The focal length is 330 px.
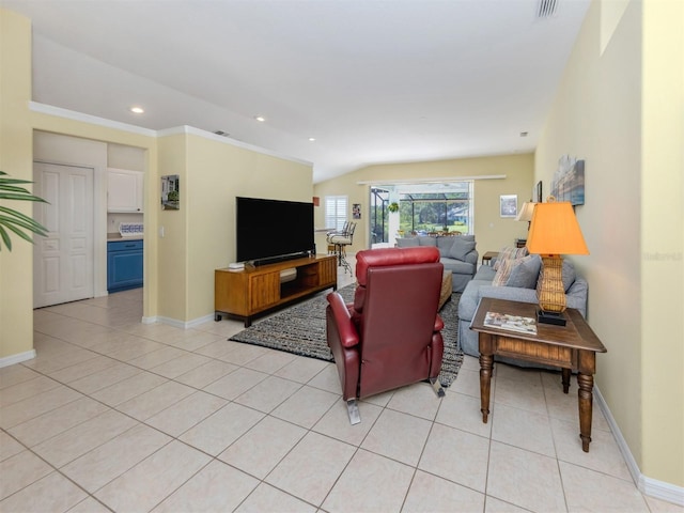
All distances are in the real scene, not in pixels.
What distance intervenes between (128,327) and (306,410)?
9.15ft

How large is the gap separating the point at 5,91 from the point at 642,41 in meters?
4.24

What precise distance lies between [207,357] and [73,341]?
1570 mm

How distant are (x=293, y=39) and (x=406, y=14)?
3.35ft

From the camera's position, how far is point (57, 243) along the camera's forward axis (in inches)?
191

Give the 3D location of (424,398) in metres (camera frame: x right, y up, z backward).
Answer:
(0.58, -0.99, -2.30)

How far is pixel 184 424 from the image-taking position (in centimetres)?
200

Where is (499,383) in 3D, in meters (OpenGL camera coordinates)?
(1.20, -0.96, -2.51)

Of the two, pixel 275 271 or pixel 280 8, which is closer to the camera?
pixel 280 8

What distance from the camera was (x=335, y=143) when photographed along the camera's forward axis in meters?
6.90

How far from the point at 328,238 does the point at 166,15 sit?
5.63 meters

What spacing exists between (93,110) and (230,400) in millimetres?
4082

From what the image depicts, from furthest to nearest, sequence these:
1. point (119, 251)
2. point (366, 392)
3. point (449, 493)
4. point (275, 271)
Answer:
point (119, 251) > point (275, 271) > point (366, 392) > point (449, 493)

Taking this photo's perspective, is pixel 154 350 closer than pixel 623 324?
No

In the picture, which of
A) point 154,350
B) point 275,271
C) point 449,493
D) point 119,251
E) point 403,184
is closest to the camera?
point 449,493

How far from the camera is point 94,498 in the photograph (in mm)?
1467

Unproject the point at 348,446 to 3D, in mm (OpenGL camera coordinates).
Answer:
(38, -1046, -1817)

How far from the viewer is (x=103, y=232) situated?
5.37m

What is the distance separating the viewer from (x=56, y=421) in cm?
202

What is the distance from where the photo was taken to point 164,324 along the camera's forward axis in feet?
12.9

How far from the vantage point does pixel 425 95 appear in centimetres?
435

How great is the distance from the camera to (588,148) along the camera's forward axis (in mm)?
2602
